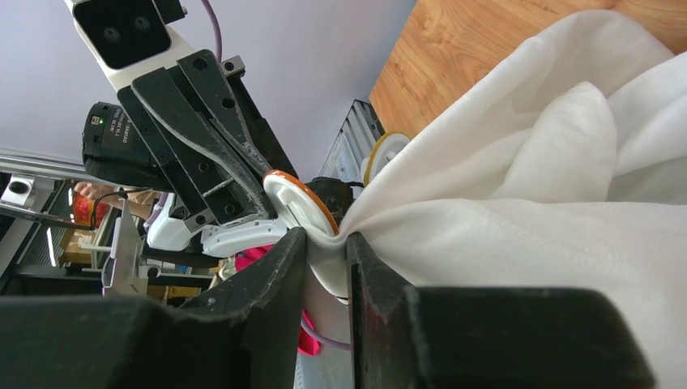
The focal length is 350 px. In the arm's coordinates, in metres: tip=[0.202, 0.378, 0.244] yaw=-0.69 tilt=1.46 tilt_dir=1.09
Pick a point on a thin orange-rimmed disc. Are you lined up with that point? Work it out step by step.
Thin orange-rimmed disc: pixel (282, 174)
Going straight down, the gripper lands at: (326, 234)
Error right in the image ≈ 0.004 m
Error up in the image ≈ 0.022 m
Image right, in the arm's axes = (cos(yaw), sin(yaw)) = (cos(-0.69), sin(-0.69)) = (0.771, -0.637)
Image up, in the arm's axes = (-sin(yaw), cos(yaw)) = (0.637, 0.771)
Move = error right × image right + error up × image up = 0.004 × (0.771, -0.637) + 0.022 × (0.637, 0.771) = (0.017, 0.014) m
Target = tip + move = (0.202, 0.378) + (0.017, 0.014) = (0.219, 0.392) m
Length of the move = √(0.017² + 0.014²) = 0.022 m
Lined up (within 0.02 m)? 0.022 ≥ 0.02, so no
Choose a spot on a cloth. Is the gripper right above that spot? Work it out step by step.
Cloth: pixel (497, 222)
Going straight down, the gripper lands at: (326, 234)
Error right in the image ≈ 0.039 m
Error up in the image ≈ 0.002 m
Image right, in the arm's axes = (cos(yaw), sin(yaw)) = (cos(-0.69), sin(-0.69)) = (0.771, -0.637)
Image up, in the arm's axes = (-sin(yaw), cos(yaw)) = (0.637, 0.771)
Move = error right × image right + error up × image up = 0.039 × (0.771, -0.637) + 0.002 × (0.637, 0.771) = (0.031, -0.023) m
Target = tip + move = (0.202, 0.378) + (0.031, -0.023) = (0.233, 0.355) m
Length of the move = √(0.031² + (-0.023)²) = 0.039 m
Lined up (within 0.02 m)? 0.039 ≥ 0.02, so no
